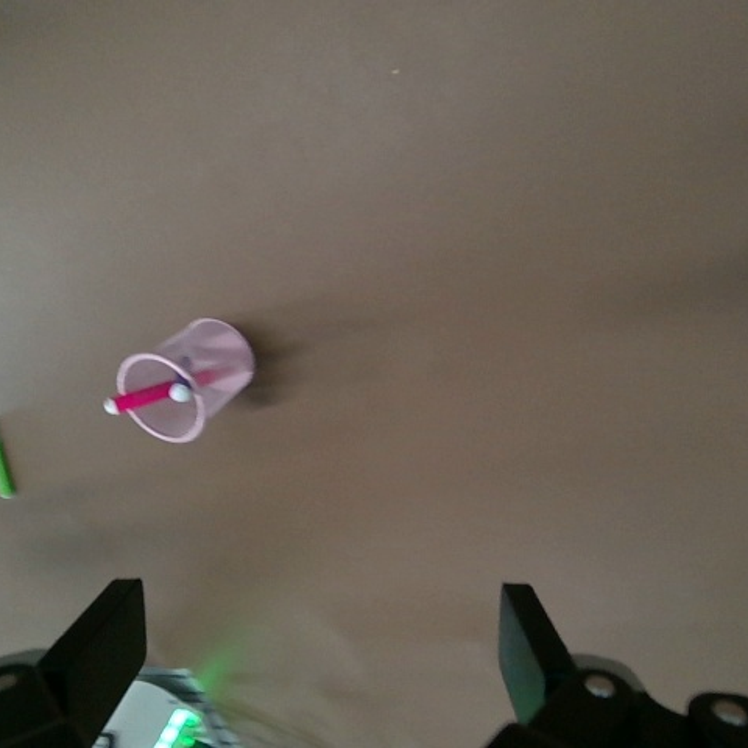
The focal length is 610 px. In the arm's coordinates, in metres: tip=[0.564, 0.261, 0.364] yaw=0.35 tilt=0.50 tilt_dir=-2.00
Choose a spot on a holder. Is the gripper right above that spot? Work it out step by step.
Holder: pixel (189, 377)
Going straight down, the gripper lands at: (517, 254)
Gap right in the picture ≈ -0.259 m
Gap up in the picture ≈ -0.109 m
Picture right, in the arm's axes = (cos(yaw), sin(yaw)) = (cos(0.35), sin(0.35)) = (0.939, 0.343)
Picture up, in the arm's axes = (-sin(yaw), cos(yaw)) = (-0.343, 0.939)
Move = gap right × picture right + gap up × picture up = -0.259 × (0.939, 0.343) + (-0.109) × (-0.343, 0.939) = (-0.206, -0.191) m
Goal = tip + move = (0.564, 0.261) + (-0.206, -0.191) = (0.358, 0.070) m
Distance to move = √((-0.206)² + (-0.191)²) = 0.281 m
Lined up (within 0.02 m)? 0.281 ≥ 0.02, so no
